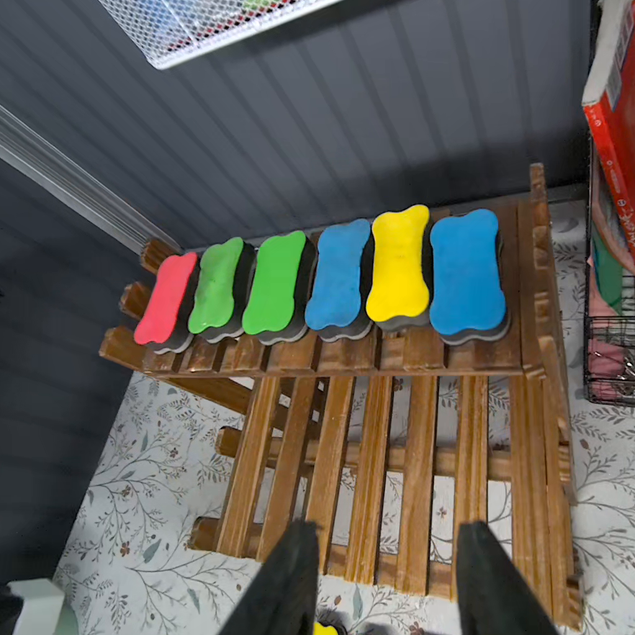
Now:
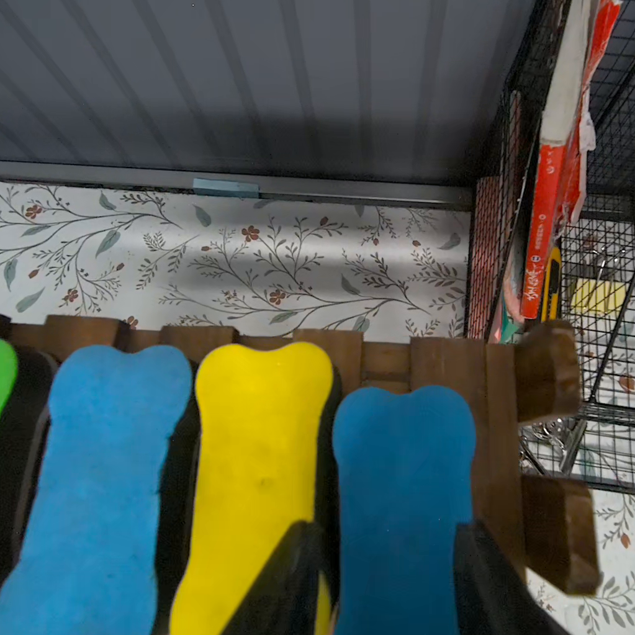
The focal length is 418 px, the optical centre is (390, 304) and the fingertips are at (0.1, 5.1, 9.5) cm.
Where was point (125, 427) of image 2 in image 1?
[346, 249]
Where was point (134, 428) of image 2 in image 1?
[349, 248]
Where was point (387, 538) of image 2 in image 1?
[455, 268]
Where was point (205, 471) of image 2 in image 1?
[376, 256]
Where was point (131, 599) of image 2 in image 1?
[352, 302]
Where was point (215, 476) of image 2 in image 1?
[381, 256]
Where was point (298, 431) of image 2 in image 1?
[415, 237]
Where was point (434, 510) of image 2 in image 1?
[476, 257]
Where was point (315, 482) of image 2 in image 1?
[421, 253]
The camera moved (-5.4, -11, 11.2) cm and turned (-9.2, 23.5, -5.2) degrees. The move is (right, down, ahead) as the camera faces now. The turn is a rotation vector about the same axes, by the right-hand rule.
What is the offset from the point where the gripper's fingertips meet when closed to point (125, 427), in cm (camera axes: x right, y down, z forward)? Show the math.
Same point in image 1: (346, 249)
Lens distortion: small
Corrected for the turn = (346, 249) rotated by (9.2, -23.5, 5.2) degrees = (157, 151)
Disparity in y = 151 - 427 = -276 px
Pixels from centre = 151 - 304 = -153 px
Depth = (focal length * move down - pixels from centre * move ahead) / disparity = (418 * (-11) - (-153) * 11.2) / (-276) = (-4598 - (-1713.6)) / (-276) = -2884.4 / (-276) = 10.5 cm
Right of the camera ≈ -6.6 cm
Down from the camera ≈ 2.9 cm
From the fingertips = (right, down, depth) - fingertips = (-6.6, 2.9, 10.5) - (0.1, 5.1, 9.5) = (-6.7, -2.2, 1.0) cm
Would closing now pinch that exact spot? no
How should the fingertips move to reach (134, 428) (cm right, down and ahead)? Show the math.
Same point in image 1: (349, 248)
Lens distortion: small
Corrected for the turn = (349, 248) rotated by (9.2, -23.5, 5.2) degrees = (162, 151)
Disparity in y = 151 - 428 = -277 px
Pixels from centre = 151 - 304 = -153 px
Depth = (focal length * move down - pixels from centre * move ahead) / disparity = (418 * (-11) - (-153) * 11.2) / (-277) = (-4598 - (-1713.6)) / (-277) = -2884.4 / (-277) = 10.4 cm
Right of the camera ≈ -6.4 cm
Down from the camera ≈ 2.9 cm
From the fingertips = (right, down, depth) - fingertips = (-6.4, 2.9, 10.4) - (0.1, 5.1, 9.5) = (-6.5, -2.2, 0.9) cm
Would closing now pinch that exact spot? no
